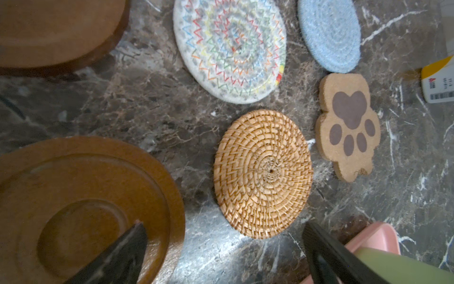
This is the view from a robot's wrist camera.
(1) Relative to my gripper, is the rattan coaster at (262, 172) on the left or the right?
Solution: right
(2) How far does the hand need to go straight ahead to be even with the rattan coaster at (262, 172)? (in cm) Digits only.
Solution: 5.4
